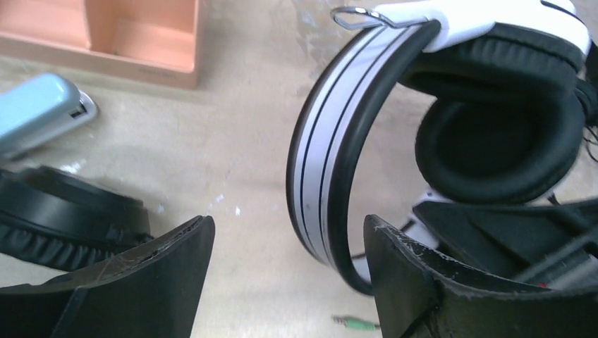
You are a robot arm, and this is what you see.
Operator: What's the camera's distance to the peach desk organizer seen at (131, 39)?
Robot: 0.294 metres
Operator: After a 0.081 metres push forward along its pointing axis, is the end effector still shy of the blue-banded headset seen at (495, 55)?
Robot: no
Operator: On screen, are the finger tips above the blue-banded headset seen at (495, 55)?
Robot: no
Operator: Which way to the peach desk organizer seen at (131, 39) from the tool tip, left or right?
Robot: left
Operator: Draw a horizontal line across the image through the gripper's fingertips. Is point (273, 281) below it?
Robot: yes
